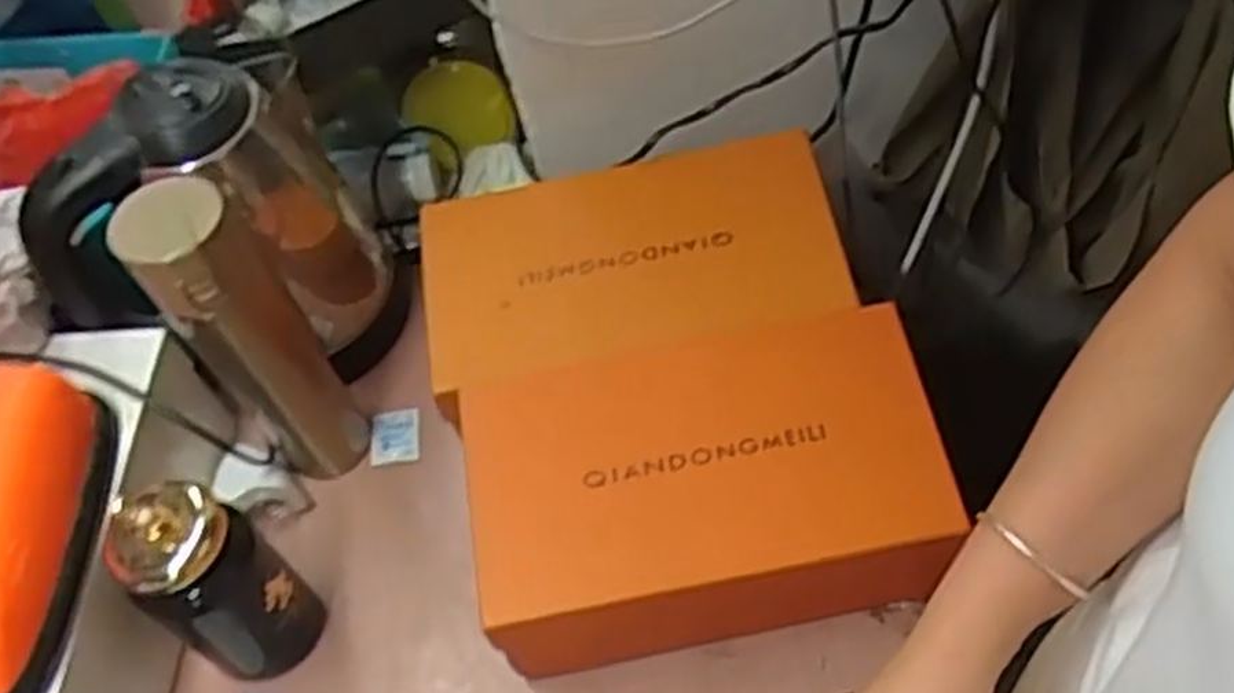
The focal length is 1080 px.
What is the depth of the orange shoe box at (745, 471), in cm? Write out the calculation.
Edges: (471, 536), (942, 439)
Actual span ≈ 31.1 cm
Span in pixels = √((942 − 471)² + (536 − 439)²) = 481 px
Distance from the camera = focal length × actual span ÷ span in pixels = 1080 × 31.1 ÷ 481 = 69.8 cm
